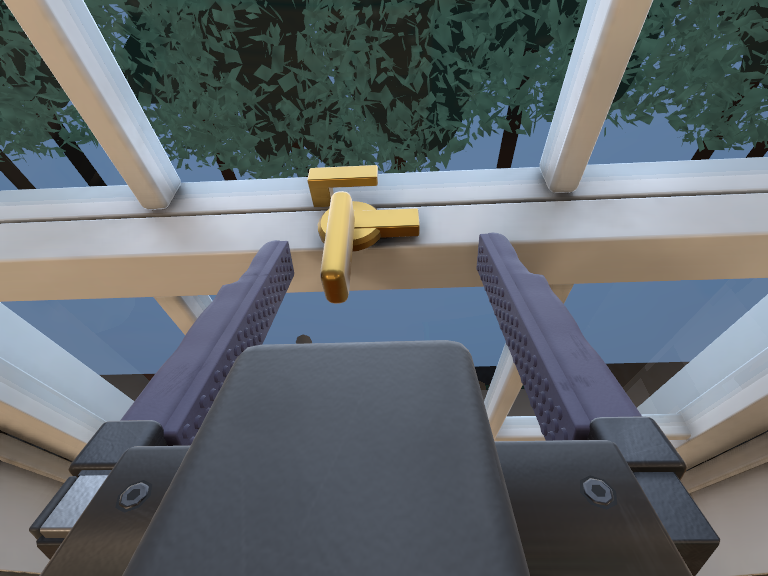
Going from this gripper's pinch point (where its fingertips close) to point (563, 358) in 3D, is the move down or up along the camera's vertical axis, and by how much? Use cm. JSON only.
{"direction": "down", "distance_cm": 3.2}

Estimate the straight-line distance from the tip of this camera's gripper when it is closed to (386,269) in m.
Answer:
0.038

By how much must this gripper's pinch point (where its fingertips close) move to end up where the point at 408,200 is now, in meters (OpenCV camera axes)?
(0.014, -0.035, 0.051)

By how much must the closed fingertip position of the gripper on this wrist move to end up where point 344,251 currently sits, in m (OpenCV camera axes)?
(-0.016, 0.000, -0.012)

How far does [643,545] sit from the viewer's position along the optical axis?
0.048 m

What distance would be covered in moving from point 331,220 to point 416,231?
0.153ft

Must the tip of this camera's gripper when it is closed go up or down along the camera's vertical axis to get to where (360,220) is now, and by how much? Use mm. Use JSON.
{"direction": "up", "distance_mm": 19}

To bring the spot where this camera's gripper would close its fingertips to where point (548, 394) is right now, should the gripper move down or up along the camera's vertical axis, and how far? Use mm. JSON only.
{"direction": "down", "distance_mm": 40}

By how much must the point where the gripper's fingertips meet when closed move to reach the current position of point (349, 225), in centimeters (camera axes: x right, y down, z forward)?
(-1.5, -1.3, 0.1)

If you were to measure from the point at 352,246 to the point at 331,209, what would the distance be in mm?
19

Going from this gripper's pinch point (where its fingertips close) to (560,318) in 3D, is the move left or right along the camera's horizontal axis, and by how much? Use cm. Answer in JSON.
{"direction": "right", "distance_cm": 4.9}

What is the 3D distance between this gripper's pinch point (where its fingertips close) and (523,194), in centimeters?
10.1

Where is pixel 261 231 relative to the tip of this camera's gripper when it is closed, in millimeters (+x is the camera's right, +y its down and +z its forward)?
(-66, -16, 38)

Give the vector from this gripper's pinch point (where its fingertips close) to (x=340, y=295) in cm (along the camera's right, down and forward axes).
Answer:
(-1.7, 1.8, -1.3)

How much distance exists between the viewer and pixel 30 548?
432 millimetres

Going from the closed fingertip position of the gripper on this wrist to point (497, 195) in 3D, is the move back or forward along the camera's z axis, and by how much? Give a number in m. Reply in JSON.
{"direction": "forward", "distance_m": 0.050}

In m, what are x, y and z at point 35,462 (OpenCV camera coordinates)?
(-0.387, 0.194, 0.426)

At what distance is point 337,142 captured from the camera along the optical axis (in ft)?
15.328

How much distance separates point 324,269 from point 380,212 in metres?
0.062

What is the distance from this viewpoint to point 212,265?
0.670 ft
